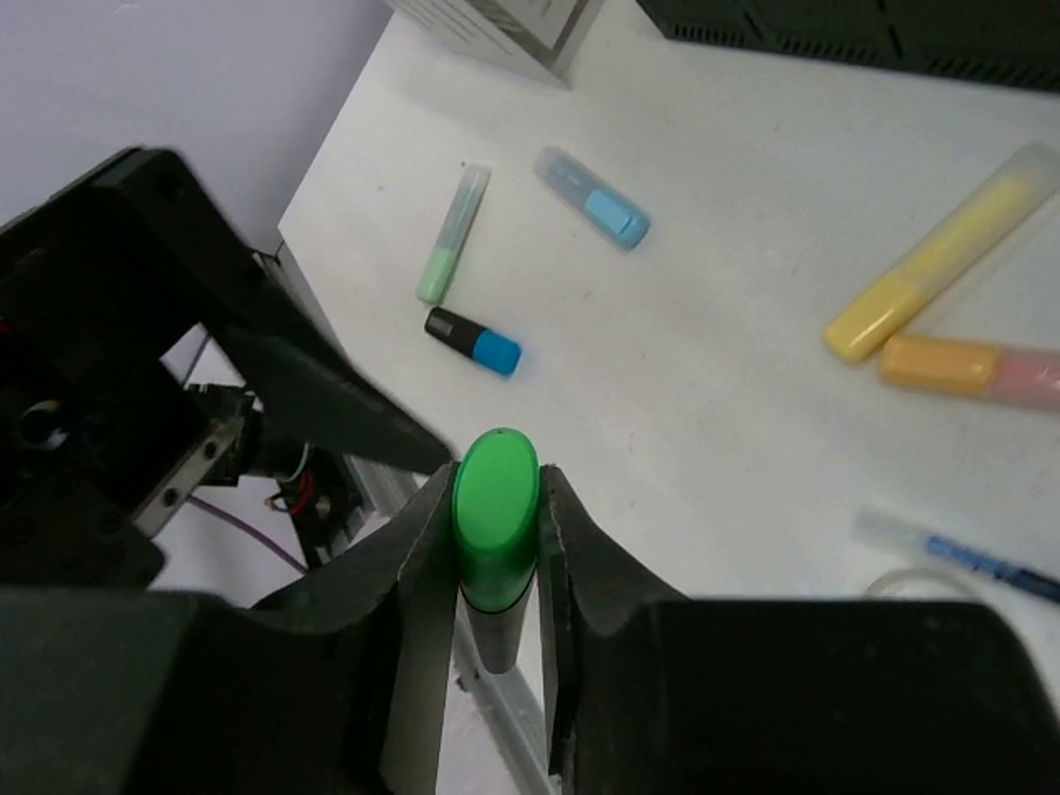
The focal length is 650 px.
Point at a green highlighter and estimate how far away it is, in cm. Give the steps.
Pixel: (436, 280)
Edge pixels: (427, 301), (481, 166)
Size in the image = √((481 − 427)² + (301 − 166)²) = 145 px
Real size ≈ 11.8 cm
Distance = focal length × real size / size in the image = 650 × 11.8 / 145 = 52.9 cm
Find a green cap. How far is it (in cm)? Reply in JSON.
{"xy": [499, 479], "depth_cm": 12.4}
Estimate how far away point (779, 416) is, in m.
0.338
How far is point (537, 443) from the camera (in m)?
0.444
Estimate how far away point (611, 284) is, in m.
0.426
